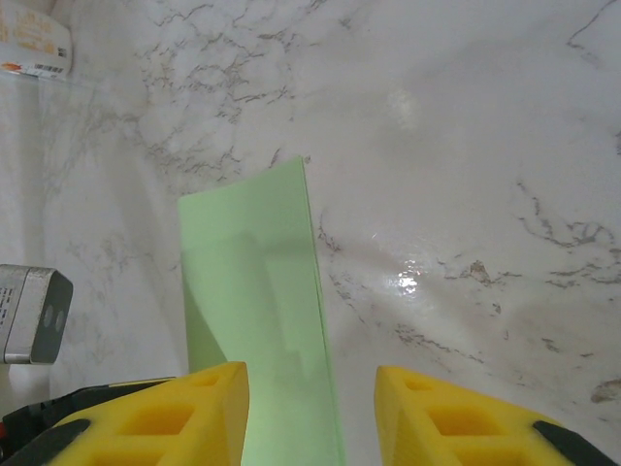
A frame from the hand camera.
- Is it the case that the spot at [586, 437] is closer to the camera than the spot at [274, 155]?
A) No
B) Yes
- B) Yes
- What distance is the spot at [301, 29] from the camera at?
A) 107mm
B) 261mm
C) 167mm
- C) 167mm
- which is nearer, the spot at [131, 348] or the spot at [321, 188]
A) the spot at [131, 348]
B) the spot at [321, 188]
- B) the spot at [321, 188]
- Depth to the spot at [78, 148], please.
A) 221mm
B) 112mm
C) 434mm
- C) 434mm
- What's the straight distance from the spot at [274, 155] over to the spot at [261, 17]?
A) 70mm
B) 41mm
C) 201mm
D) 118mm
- A) 70mm
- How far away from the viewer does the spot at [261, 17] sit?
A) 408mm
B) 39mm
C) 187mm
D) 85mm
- C) 187mm
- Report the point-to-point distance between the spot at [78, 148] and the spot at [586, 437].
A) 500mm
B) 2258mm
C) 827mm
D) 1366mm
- A) 500mm
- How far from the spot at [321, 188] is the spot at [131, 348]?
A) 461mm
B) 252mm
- B) 252mm
